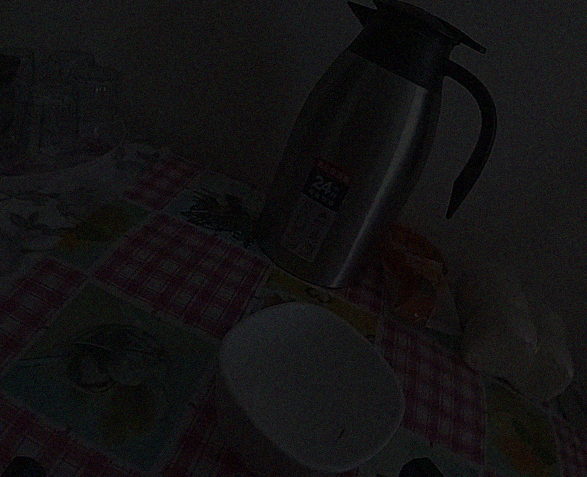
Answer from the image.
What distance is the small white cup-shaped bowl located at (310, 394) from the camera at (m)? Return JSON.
{"estimate_m": 0.298}
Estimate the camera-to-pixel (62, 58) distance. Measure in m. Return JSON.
{"estimate_m": 0.473}
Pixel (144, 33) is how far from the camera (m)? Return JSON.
{"estimate_m": 0.512}
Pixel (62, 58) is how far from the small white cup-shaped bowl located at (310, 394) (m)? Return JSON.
{"estimate_m": 0.497}
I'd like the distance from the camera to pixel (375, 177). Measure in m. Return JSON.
{"estimate_m": 0.368}
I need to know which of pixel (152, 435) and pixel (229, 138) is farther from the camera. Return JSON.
{"estimate": "pixel (229, 138)"}
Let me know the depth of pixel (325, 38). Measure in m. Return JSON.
{"estimate_m": 0.480}
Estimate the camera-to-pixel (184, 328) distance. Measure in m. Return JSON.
{"estimate_m": 0.313}
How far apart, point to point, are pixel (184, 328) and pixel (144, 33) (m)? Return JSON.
{"estimate_m": 0.415}
